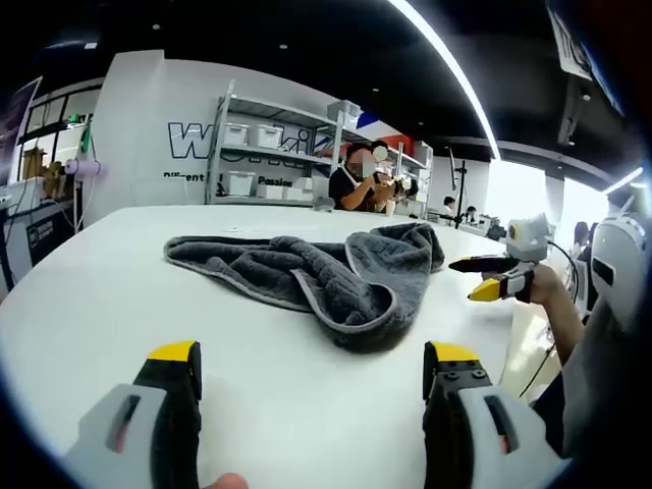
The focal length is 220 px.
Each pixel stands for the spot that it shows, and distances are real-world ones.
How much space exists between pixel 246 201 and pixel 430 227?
82.60 inches

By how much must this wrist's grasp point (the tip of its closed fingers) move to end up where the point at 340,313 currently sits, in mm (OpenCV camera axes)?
(20, 10, 62)

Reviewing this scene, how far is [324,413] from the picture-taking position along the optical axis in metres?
0.104

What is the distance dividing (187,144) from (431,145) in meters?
5.709

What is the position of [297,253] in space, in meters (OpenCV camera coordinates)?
(-0.027, 0.008, 0.251)

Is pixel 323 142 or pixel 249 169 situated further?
pixel 323 142

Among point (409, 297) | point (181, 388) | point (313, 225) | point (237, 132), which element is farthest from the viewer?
point (237, 132)

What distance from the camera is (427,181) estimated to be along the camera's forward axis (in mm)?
4684

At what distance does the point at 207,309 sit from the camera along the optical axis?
0.194 m

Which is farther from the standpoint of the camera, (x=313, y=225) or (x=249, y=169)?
(x=249, y=169)

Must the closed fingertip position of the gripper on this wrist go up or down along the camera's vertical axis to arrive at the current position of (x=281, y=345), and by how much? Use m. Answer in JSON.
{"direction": "down", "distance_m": 0.034}

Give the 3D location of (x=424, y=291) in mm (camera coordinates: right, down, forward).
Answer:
(152, 68, 285)

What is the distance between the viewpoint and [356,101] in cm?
330.4

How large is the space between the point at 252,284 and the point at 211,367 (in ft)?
0.406

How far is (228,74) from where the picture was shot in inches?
78.92

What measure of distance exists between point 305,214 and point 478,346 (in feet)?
3.052

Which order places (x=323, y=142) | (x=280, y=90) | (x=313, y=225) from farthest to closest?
(x=323, y=142) → (x=280, y=90) → (x=313, y=225)

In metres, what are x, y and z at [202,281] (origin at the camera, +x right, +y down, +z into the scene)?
(-0.155, 0.047, 0.247)

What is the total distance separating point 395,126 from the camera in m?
4.235

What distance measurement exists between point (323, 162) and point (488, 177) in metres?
5.016

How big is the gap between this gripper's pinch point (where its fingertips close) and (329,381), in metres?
0.049

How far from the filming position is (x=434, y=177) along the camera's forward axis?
5510mm

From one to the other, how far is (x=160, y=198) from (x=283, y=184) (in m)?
1.758

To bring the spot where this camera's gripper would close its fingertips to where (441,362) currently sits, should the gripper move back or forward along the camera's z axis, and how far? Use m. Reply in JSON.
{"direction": "back", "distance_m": 0.045}

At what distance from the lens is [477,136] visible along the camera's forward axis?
3597 mm

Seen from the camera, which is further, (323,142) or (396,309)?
(323,142)

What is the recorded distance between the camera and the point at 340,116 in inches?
98.83
